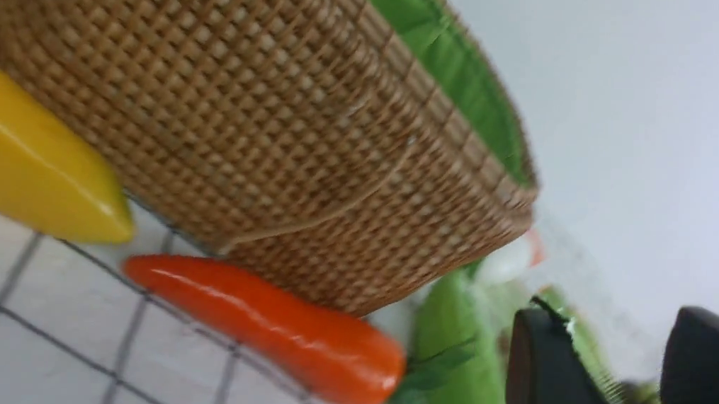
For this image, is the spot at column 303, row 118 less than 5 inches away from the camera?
Nope.
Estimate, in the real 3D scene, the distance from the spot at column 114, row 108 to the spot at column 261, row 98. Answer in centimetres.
5.7 centimetres.
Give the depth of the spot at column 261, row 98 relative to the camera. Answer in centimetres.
24.1 centimetres.
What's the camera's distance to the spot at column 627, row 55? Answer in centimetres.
79.6 centimetres.
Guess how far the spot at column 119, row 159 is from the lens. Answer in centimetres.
26.1 centimetres.
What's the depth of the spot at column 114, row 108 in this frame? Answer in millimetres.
246 millimetres.
